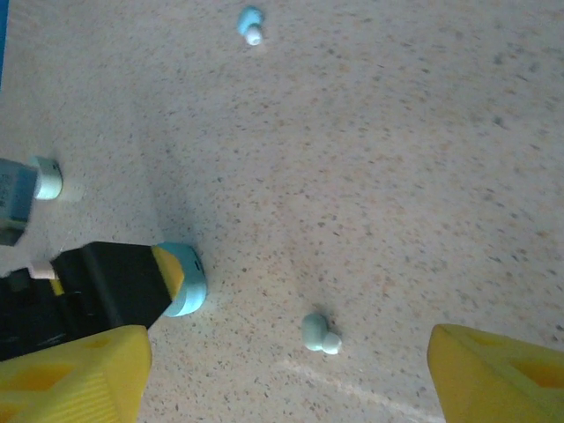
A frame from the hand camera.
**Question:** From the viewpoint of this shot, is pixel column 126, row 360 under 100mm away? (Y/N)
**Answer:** Y

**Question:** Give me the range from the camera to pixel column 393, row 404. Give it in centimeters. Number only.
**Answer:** 18.9

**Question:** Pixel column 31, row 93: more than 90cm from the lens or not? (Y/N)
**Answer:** N

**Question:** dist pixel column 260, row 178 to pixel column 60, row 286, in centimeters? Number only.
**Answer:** 13.9

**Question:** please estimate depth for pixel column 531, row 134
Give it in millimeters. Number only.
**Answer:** 162

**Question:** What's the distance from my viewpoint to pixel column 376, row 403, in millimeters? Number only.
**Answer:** 194

